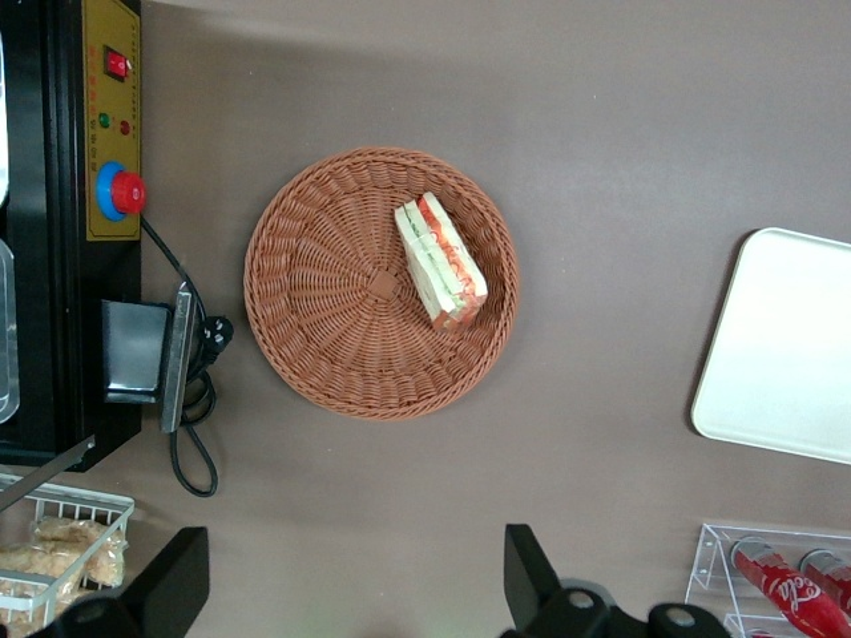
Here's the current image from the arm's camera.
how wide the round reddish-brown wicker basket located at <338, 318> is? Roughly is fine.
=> About 29 centimetres
